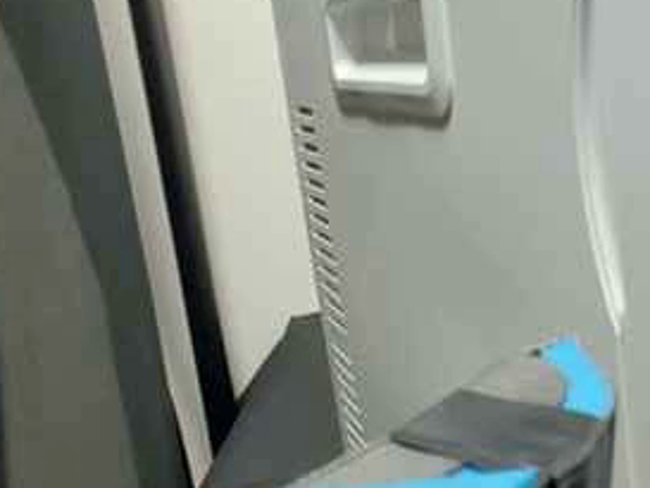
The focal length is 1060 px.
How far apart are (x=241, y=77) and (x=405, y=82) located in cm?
74.4

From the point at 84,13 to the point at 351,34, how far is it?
62.5 cm

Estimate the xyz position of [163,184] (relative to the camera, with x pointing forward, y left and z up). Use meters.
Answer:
(1.055, 0.156, 0.058)

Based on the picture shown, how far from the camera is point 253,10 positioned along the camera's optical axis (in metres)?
1.024

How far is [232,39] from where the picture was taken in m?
1.034

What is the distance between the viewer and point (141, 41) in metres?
1.025

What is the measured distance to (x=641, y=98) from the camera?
19.5 cm

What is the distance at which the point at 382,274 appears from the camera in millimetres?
388

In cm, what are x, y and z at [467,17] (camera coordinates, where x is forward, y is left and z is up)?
(26.3, -3.6, 5.6)

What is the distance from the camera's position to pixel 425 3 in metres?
0.285

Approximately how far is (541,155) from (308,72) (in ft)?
0.679

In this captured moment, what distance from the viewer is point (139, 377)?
0.941 metres

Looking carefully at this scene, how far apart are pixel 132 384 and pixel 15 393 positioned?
0.324 feet

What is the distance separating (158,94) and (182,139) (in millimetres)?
50

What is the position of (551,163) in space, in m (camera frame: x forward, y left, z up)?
(0.233, -0.050, 0.018)

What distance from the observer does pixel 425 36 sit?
0.953 feet

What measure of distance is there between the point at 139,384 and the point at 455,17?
28.33 inches

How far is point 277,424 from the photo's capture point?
2.516 ft
